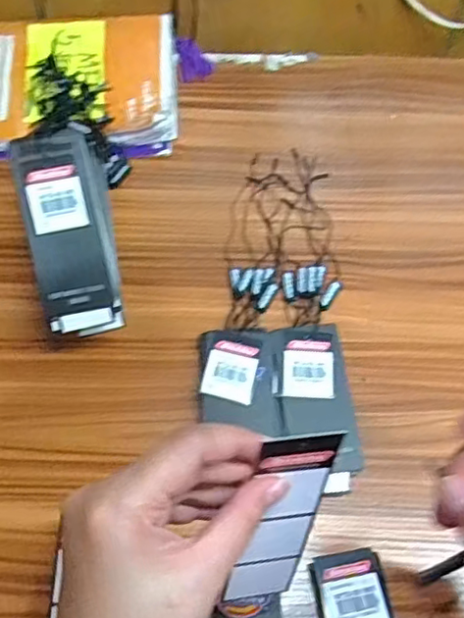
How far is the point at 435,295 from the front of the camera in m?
0.507

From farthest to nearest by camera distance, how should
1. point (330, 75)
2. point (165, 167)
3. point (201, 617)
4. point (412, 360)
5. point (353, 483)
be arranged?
point (330, 75)
point (165, 167)
point (412, 360)
point (353, 483)
point (201, 617)

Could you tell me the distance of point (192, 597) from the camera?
223 millimetres

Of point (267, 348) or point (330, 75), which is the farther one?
point (330, 75)

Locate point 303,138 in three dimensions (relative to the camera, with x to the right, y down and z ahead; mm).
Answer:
(65, -155, 579)

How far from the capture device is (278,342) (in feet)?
1.492

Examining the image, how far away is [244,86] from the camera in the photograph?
0.614m

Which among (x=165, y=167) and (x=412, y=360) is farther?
(x=165, y=167)

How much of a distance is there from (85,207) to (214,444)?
0.249m

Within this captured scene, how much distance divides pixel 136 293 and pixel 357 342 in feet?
0.585

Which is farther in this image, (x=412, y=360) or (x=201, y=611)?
(x=412, y=360)

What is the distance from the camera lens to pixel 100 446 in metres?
0.442

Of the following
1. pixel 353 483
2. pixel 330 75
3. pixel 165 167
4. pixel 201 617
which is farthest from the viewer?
pixel 330 75

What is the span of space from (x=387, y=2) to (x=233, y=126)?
0.193 meters

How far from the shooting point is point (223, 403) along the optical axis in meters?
0.438

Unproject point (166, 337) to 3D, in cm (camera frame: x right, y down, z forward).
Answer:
(-5.1, 2.3, 48.0)

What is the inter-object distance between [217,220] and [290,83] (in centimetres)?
17.8

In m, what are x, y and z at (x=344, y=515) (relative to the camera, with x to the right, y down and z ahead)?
(0.076, 0.139, 0.410)

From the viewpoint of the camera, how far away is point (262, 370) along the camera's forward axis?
44.7 cm

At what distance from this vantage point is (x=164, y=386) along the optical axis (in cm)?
45.9

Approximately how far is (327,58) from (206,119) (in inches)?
5.63

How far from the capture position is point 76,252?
42.9cm

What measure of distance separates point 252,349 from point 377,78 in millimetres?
329
